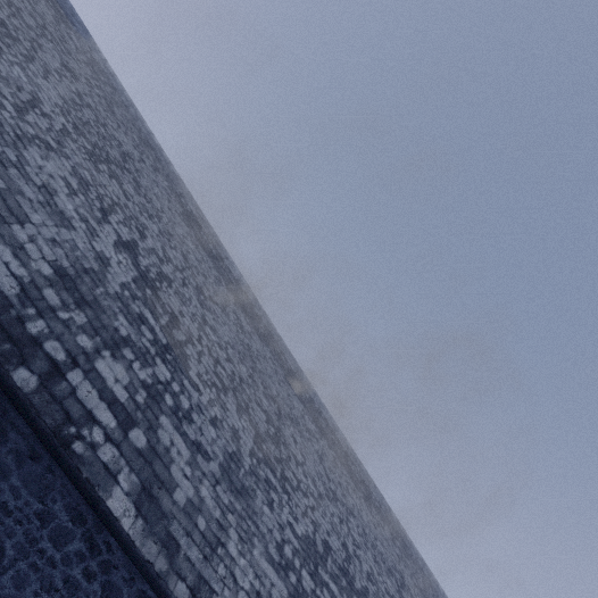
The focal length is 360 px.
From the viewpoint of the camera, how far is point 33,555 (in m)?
4.88

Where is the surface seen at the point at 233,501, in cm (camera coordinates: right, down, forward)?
(-132, 402, 747)

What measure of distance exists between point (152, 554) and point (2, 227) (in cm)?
543

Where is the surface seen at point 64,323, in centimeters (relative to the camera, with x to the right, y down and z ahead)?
(-378, 38, 592)

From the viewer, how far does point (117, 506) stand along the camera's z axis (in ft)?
17.3

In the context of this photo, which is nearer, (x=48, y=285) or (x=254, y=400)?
(x=48, y=285)

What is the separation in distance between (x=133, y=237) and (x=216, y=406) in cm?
451

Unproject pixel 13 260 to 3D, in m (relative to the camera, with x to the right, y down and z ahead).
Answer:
(-4.42, -0.60, 5.65)

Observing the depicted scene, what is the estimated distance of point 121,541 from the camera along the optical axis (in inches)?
204

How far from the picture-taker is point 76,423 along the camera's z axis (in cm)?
532

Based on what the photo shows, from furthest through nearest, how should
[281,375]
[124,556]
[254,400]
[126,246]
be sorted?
[281,375]
[254,400]
[126,246]
[124,556]

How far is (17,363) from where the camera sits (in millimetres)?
4981

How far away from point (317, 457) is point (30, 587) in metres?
8.44

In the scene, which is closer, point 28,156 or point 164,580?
point 164,580

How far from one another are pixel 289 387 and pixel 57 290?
855cm

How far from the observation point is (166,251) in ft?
32.5

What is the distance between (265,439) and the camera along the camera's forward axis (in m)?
9.79

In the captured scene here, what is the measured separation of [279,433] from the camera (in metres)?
10.6

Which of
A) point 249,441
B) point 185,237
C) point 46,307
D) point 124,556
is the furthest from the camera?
point 185,237

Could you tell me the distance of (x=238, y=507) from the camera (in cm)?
750

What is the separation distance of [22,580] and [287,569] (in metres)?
4.91

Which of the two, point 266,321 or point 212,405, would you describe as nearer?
point 212,405

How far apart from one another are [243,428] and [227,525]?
2.38m
